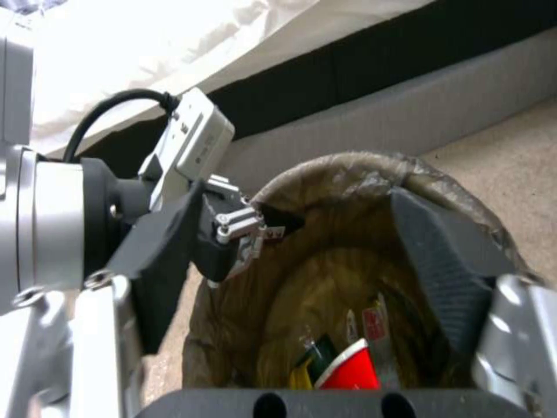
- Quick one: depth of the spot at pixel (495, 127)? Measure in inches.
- 32.2 in.
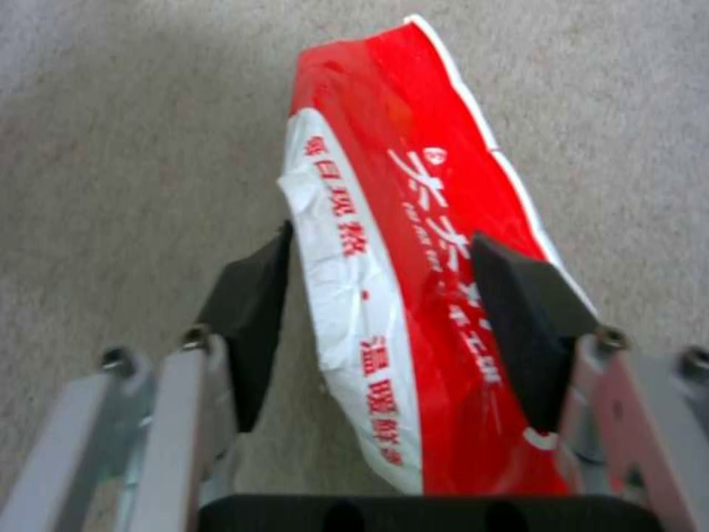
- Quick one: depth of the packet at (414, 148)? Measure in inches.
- 5.2 in.
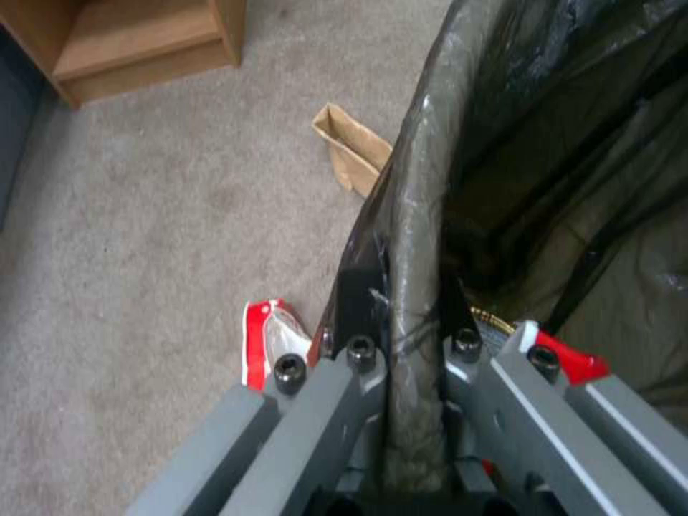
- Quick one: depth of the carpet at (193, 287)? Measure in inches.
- 22.0 in.
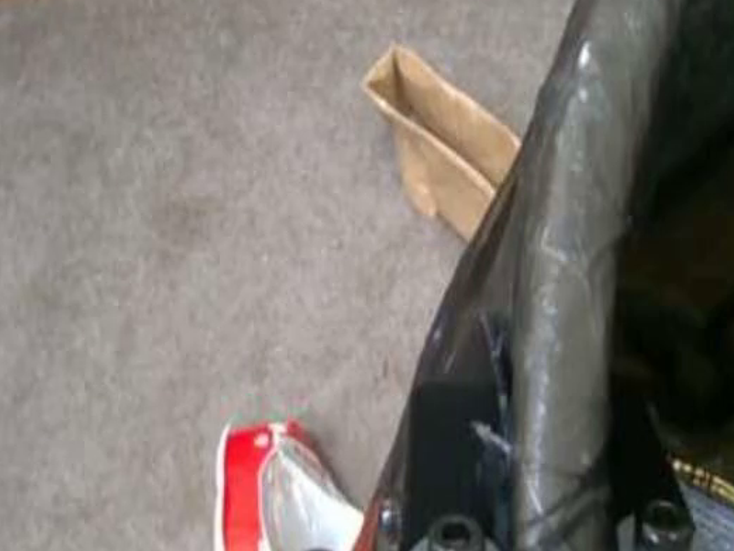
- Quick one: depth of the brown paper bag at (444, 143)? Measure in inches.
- 22.0 in.
